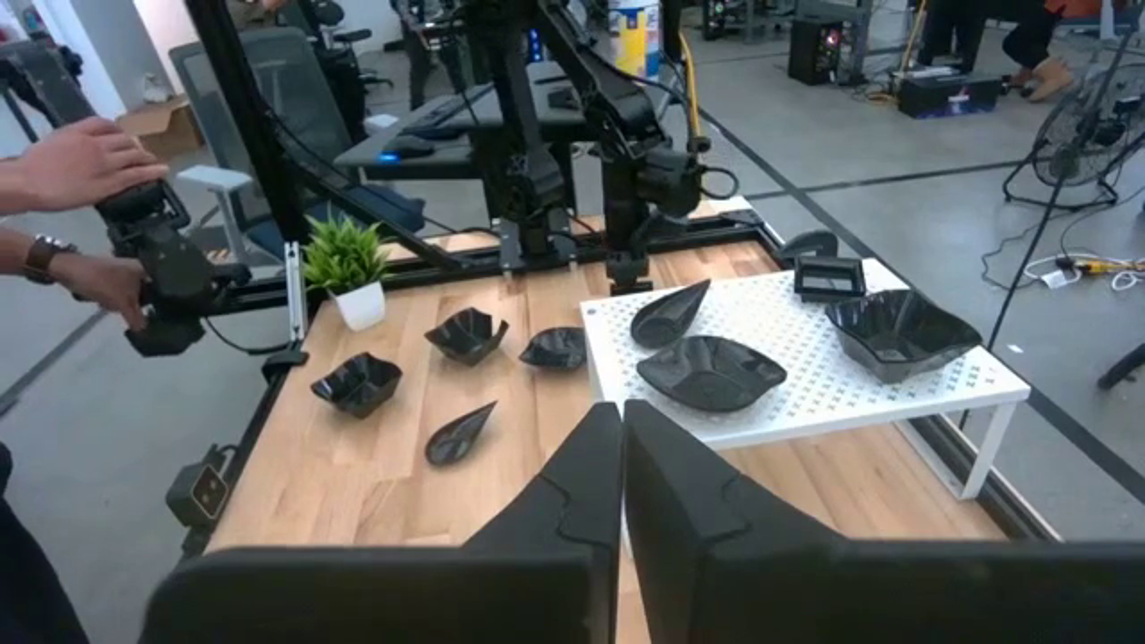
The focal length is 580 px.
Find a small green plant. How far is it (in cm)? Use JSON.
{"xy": [344, 256], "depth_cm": 78.7}
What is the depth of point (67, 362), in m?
2.37
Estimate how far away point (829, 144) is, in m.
3.60
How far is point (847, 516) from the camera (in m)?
0.51
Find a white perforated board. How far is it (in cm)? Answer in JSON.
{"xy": [829, 399], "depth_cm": 44.6}
